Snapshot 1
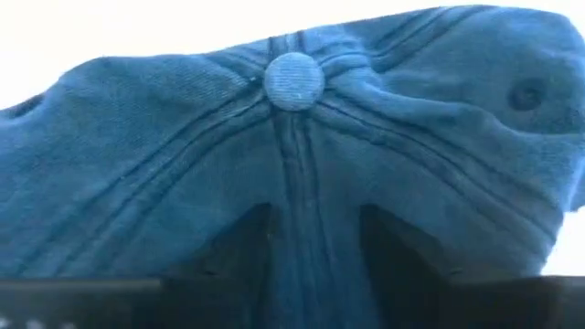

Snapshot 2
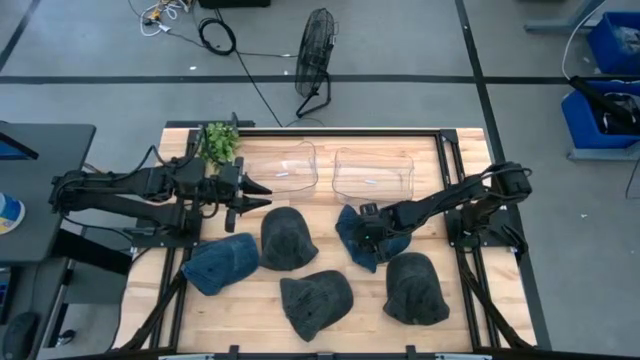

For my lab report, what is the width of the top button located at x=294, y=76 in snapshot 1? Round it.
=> 2cm
